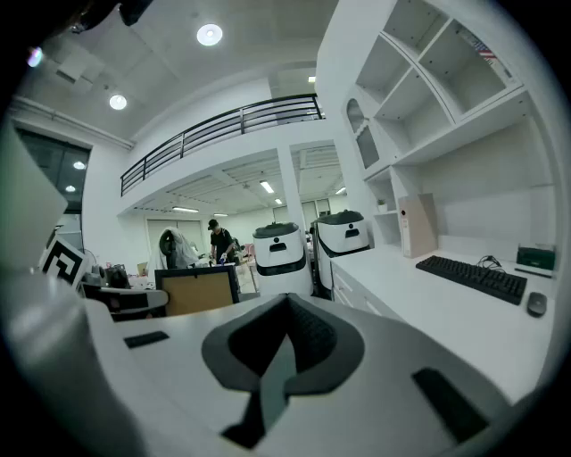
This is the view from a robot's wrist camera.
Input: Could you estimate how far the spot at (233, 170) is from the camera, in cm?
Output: It's 308.5 centimeters away.
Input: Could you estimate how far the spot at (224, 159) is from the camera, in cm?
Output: It's 225.6 centimeters away.
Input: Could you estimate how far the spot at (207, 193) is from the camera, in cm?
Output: It's 379.6 centimeters away.
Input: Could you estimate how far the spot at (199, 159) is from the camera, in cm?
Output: It's 230.1 centimeters away.
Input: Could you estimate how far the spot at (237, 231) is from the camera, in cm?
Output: It's 545.8 centimeters away.
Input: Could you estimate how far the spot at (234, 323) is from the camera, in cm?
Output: It's 6.0 centimeters away.
